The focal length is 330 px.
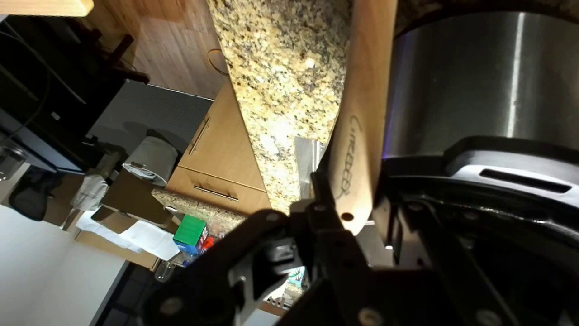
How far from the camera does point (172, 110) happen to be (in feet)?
8.401

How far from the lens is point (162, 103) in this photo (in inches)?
98.74

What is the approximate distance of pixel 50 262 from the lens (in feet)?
15.569

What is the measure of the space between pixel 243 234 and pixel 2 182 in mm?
2489

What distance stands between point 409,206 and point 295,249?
49 millimetres

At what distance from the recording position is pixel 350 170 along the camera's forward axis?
0.508 ft

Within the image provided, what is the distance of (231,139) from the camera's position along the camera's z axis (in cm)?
149.2

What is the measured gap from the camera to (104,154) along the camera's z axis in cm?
398.8

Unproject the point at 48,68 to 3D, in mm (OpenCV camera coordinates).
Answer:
(-1161, -455, 1586)

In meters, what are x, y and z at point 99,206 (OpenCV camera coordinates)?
(-2.124, 0.470, 3.674)

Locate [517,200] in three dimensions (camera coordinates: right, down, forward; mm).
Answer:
(129, 21, 190)

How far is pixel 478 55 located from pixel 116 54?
6.870 ft

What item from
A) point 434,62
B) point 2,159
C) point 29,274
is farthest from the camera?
point 29,274

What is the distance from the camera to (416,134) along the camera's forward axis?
0.228m

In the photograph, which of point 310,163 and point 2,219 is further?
point 2,219

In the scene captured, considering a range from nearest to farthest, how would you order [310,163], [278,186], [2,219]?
[310,163] → [278,186] → [2,219]

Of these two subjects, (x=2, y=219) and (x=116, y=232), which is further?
(x=2, y=219)

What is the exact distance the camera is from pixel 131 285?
196.91 inches

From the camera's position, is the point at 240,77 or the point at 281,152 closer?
the point at 240,77

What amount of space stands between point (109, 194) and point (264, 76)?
3329 mm

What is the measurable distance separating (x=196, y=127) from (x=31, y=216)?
2096mm

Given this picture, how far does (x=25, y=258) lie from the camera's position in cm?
442.1

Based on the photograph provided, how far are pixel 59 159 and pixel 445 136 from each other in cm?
214.3
